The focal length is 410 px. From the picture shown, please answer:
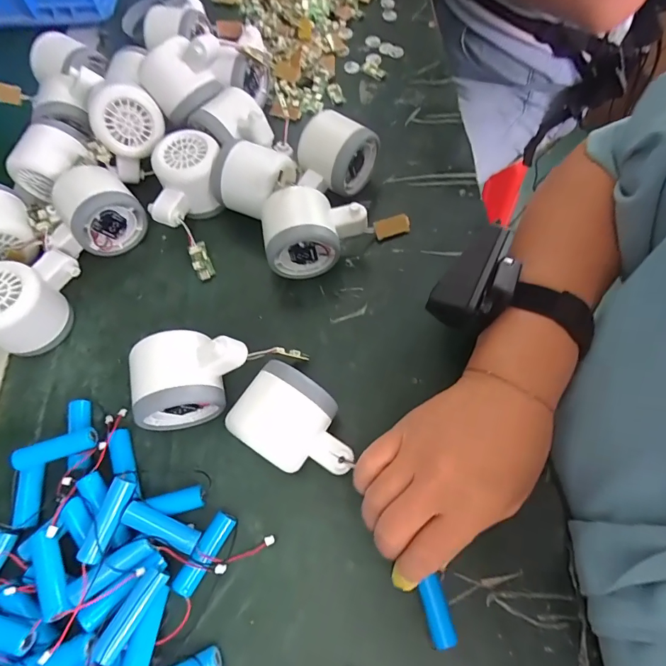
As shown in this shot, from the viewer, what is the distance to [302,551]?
0.271 meters

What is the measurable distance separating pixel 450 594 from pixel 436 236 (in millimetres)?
273

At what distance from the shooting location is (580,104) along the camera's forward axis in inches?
24.89

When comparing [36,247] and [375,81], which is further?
[375,81]

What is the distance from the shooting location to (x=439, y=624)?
24.2 centimetres

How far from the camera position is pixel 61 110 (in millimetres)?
364

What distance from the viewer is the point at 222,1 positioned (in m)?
0.517

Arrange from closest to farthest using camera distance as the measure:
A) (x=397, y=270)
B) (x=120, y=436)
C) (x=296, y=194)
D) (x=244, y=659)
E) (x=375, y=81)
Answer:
(x=244, y=659)
(x=120, y=436)
(x=296, y=194)
(x=397, y=270)
(x=375, y=81)

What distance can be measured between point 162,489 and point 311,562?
114 mm

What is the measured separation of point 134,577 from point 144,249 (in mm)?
260

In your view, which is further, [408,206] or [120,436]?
[408,206]

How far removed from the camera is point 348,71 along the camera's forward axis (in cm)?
45.7

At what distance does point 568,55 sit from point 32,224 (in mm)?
731

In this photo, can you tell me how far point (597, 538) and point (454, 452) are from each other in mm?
93

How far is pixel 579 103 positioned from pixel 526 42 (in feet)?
0.416

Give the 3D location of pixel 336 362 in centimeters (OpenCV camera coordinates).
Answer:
(0.3, 2.3, 32.3)

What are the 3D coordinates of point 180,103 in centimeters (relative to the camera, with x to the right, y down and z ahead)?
(-14.1, -21.3, 37.7)

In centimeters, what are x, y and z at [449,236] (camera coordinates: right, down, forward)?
(10.4, -8.6, 36.3)

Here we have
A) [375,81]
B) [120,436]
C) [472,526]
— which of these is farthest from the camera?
[375,81]

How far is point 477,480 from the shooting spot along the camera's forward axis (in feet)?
0.730

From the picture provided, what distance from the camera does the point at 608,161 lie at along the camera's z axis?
0.267 metres

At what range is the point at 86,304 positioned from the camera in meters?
0.344

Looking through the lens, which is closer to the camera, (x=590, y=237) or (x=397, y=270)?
(x=590, y=237)
